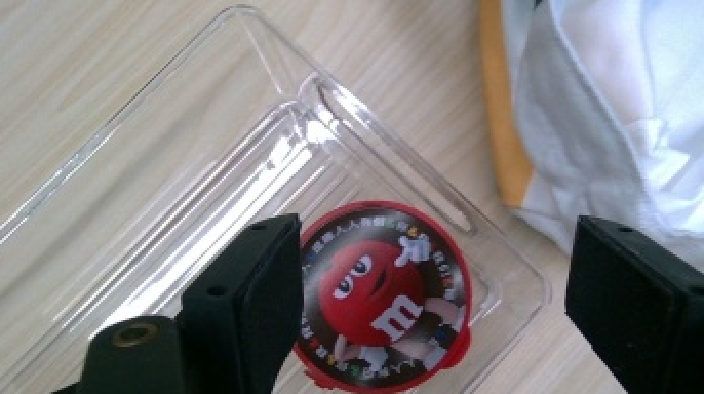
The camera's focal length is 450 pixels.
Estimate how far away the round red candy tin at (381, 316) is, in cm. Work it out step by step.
Real size ≈ 6.2 cm
Edge pixels: (381, 202), (381, 392)
Size in the image = 392 - 202 = 190 px
Depth = focal length · real size / size in the image = 450 · 6.2 / 190 = 14.7 cm
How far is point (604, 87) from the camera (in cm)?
21.0
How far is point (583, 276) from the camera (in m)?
0.10
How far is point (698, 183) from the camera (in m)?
0.20
